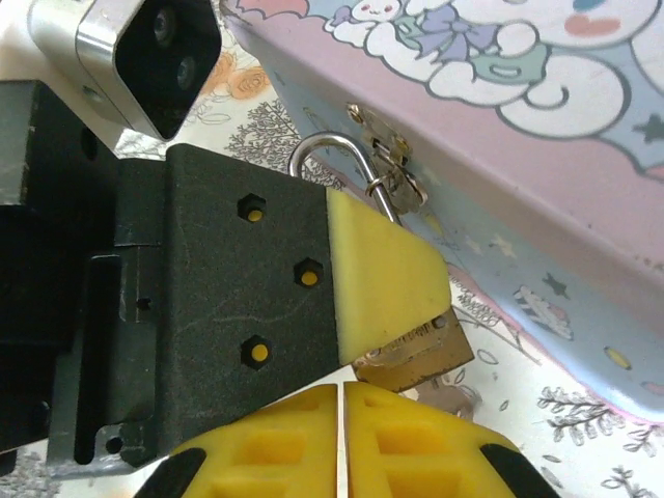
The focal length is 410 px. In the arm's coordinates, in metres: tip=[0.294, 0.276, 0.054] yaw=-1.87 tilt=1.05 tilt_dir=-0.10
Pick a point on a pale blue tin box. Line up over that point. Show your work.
Pale blue tin box: pixel (540, 135)
Where the gripper would land: (340, 403)
Gap right in the image ~ 0.049 m
Gap up in the image ~ 0.033 m
Image right, in the arm's axes = (cos(yaw), sin(yaw)) = (cos(-1.87), sin(-1.87)) = (-0.295, -0.956)
Image up, in the arm's axes = (-sin(yaw), cos(yaw)) = (0.956, -0.295)
Move = gap right * image right + gap up * image up = 0.049 * (-0.295, -0.956) + 0.033 * (0.956, -0.295) = (0.017, -0.057) m
Goal = tip + move = (0.294, 0.276) + (0.017, -0.057) = (0.311, 0.219) m
Distance to move = sqrt(0.017**2 + (-0.057)**2) = 0.059 m
Lined up already (within 0.02 m)? 0.059 >= 0.02, so no
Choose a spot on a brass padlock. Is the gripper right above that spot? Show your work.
Brass padlock: pixel (415, 358)
Where the gripper would land: (340, 403)
Gap right in the image ~ 0.018 m
Gap up in the image ~ 0.010 m
Image right, in the arm's axes = (cos(yaw), sin(yaw)) = (cos(-1.87), sin(-1.87)) = (-0.295, -0.956)
Image up, in the arm's axes = (-sin(yaw), cos(yaw)) = (0.956, -0.295)
Move = gap right * image right + gap up * image up = 0.018 * (-0.295, -0.956) + 0.010 * (0.956, -0.295) = (0.004, -0.020) m
Goal = tip + move = (0.294, 0.276) + (0.004, -0.020) = (0.298, 0.256) m
Distance to move = sqrt(0.004**2 + (-0.020)**2) = 0.02040 m
Lined up (within 0.02 m)? 0.02040 >= 0.02, so no
